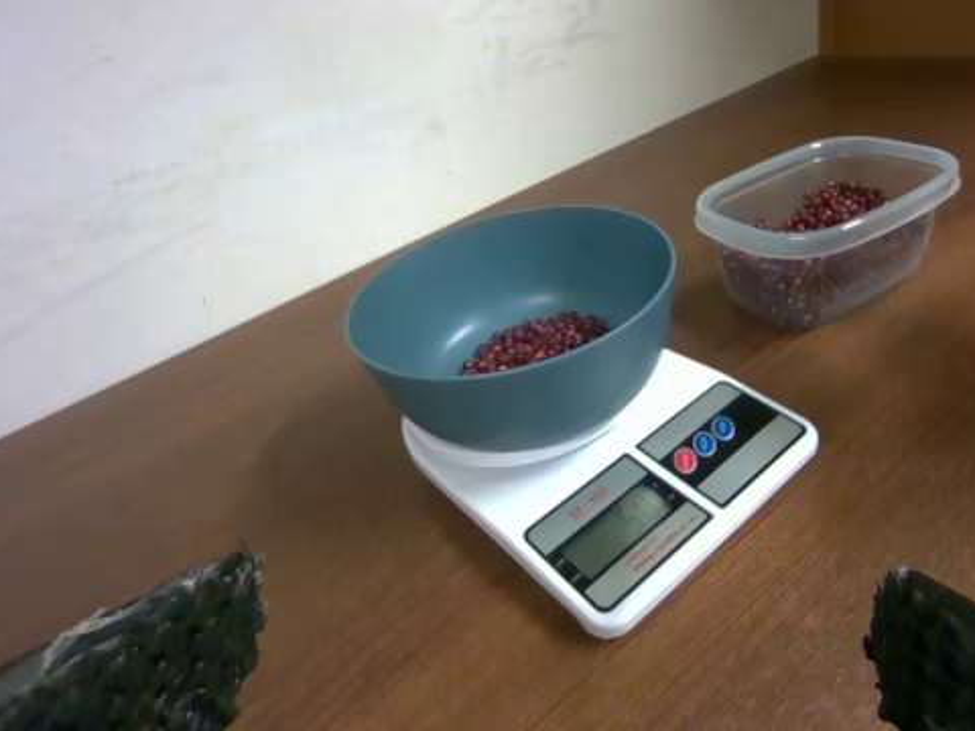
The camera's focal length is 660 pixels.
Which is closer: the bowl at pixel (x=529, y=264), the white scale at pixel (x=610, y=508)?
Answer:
white scale
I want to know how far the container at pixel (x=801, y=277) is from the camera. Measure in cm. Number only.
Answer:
39.0
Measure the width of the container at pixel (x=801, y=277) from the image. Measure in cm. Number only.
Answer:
16.0
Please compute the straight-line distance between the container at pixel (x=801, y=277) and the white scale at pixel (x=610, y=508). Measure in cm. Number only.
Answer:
18.7
